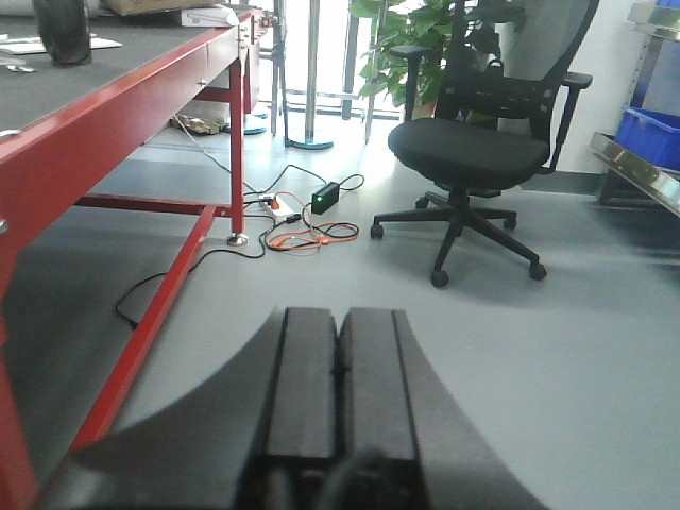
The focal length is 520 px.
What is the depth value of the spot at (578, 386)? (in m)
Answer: 1.38
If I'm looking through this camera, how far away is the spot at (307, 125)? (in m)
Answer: 2.88
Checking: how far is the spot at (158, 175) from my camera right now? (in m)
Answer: 2.37
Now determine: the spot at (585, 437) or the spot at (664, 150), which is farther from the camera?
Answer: spot at (664, 150)
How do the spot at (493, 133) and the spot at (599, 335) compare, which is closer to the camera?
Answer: spot at (599, 335)
